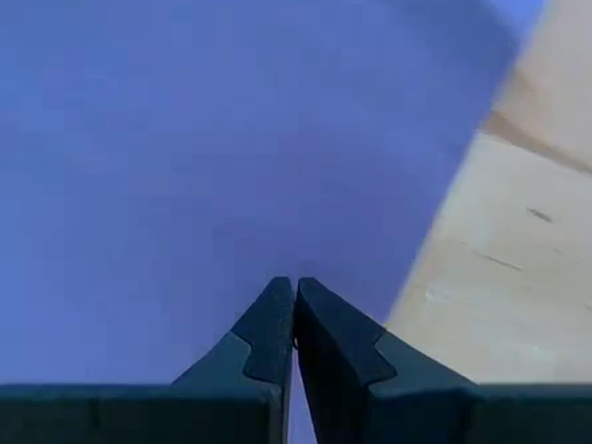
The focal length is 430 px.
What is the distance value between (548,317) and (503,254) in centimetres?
2.2

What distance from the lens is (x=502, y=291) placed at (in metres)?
0.121

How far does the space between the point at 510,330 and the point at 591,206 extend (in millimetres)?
38

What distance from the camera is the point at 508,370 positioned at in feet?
0.413

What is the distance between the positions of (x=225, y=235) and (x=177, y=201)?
0.016 metres

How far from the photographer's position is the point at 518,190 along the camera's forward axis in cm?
11.4

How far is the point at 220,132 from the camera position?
4.40 inches

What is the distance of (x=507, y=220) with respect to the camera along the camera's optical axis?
0.116 metres

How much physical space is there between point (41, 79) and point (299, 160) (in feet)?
0.242

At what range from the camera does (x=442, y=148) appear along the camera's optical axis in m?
0.111

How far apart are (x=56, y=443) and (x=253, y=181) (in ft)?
0.286

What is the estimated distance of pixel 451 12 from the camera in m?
0.104

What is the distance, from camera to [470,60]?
0.348 ft

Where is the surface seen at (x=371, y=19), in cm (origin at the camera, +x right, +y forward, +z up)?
(1.8, 10.4, 4.8)

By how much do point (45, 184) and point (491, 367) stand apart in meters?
0.137

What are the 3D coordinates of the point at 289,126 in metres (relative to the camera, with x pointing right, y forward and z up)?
(-0.002, 0.111, 0.024)

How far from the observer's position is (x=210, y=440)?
3.4 centimetres

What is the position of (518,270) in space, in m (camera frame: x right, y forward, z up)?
(0.058, 0.119, -0.013)
